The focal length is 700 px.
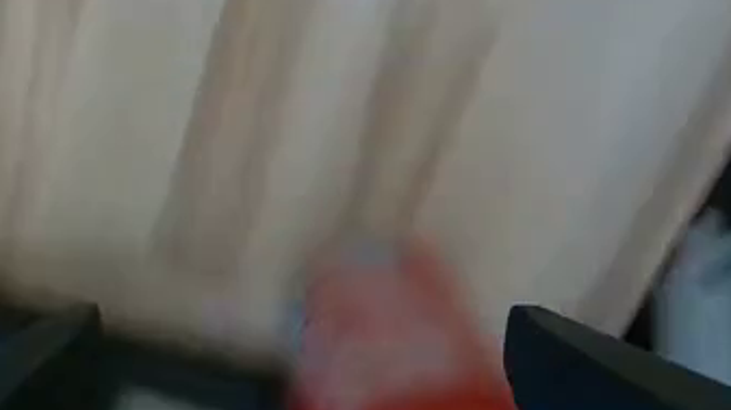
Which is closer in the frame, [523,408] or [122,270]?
[523,408]

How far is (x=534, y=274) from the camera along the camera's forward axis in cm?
28.6

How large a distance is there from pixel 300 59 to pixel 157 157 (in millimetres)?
61

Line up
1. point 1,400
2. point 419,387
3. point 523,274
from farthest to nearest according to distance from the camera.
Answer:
point 523,274, point 419,387, point 1,400

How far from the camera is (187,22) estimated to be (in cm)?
23.1

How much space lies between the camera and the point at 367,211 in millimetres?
266

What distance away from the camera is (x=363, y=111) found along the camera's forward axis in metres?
0.252

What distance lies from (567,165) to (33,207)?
0.644ft

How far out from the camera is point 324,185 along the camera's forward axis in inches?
10.19

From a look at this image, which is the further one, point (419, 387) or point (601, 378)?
point (419, 387)

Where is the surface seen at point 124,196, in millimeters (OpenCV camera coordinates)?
(-88, -3, 247)

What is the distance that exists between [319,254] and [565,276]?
96mm

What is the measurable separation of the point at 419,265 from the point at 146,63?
0.123m

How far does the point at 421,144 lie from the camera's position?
0.854ft

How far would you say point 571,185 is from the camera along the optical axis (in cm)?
27.6

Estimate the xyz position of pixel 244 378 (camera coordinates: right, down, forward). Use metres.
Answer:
(-0.048, 0.068, 0.272)

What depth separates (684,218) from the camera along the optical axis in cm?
28.8

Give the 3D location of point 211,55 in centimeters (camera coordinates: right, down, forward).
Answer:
(-5.3, -5.1, 23.6)

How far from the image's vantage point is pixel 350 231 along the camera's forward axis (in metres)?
0.267

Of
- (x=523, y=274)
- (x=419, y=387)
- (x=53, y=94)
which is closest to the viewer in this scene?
(x=419, y=387)

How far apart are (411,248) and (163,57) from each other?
0.379 ft

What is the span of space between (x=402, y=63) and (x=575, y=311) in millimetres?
123

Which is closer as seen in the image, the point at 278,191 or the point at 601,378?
the point at 601,378
